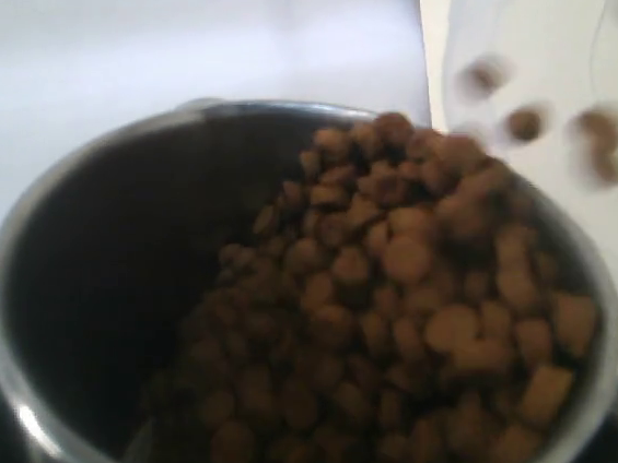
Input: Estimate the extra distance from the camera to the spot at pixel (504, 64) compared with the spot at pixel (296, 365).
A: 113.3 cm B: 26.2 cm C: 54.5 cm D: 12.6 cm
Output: B: 26.2 cm
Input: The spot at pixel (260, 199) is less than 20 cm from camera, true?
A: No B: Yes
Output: B: Yes
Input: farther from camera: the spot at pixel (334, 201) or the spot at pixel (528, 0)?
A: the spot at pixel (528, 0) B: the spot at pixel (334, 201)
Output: A: the spot at pixel (528, 0)
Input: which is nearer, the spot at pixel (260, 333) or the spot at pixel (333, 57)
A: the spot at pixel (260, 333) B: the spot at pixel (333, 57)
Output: A: the spot at pixel (260, 333)
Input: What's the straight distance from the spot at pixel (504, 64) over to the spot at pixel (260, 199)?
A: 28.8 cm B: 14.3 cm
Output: A: 28.8 cm
